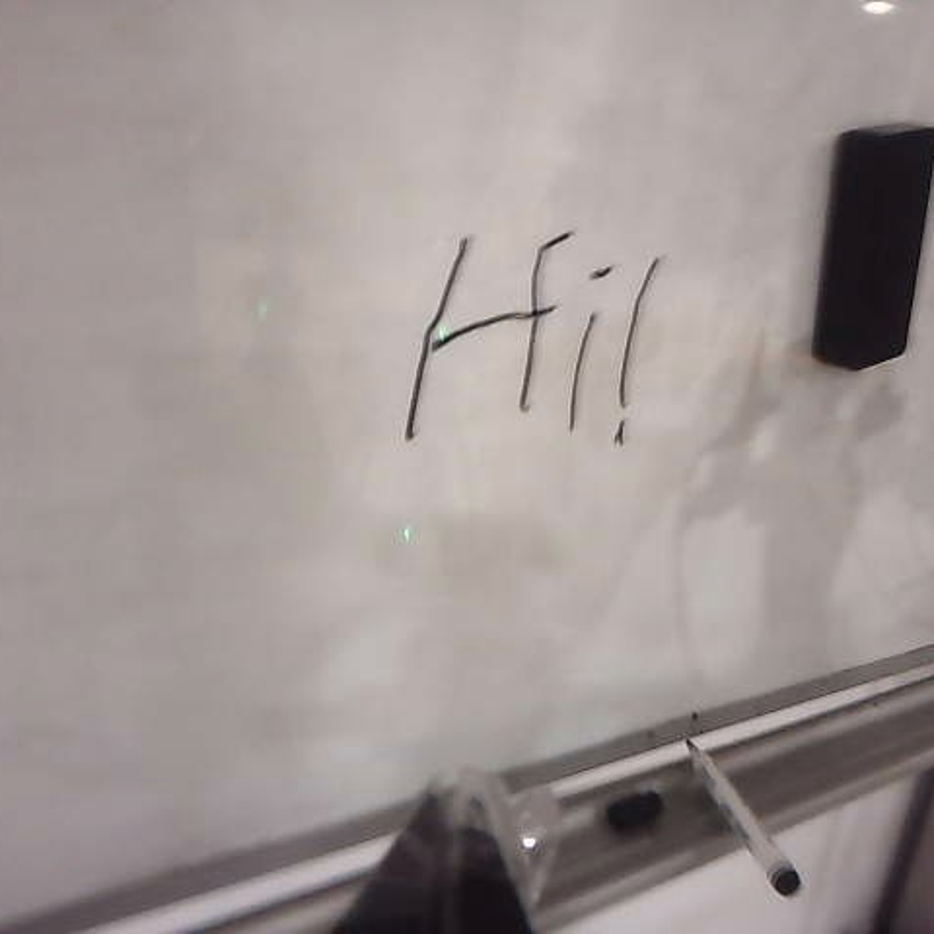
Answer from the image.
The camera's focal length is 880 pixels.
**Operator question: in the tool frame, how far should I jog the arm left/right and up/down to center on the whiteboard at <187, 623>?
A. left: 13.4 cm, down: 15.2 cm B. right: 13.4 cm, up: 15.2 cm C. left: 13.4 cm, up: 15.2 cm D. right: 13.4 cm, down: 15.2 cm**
A

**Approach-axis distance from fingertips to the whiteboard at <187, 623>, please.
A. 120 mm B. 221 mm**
B

